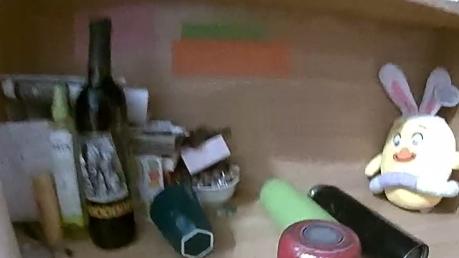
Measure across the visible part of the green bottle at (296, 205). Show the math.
Physical span ≈ 6.1 cm
Edges: (279, 227), (306, 194)
Span in the image = √((306 − 279)² + (227 − 194)²) = 43 px
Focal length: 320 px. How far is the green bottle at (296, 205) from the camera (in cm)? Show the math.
Distance from the camera = focal length × physical span / span in the image = 320 × 6.1 / 43 = 45.4 cm
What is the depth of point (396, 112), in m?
0.61
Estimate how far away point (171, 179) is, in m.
0.46
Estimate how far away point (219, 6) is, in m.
0.47
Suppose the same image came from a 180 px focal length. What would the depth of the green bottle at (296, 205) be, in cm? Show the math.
Distance from the camera = focal length × physical span / span in the image = 180 × 6.1 / 43 = 25.5 cm
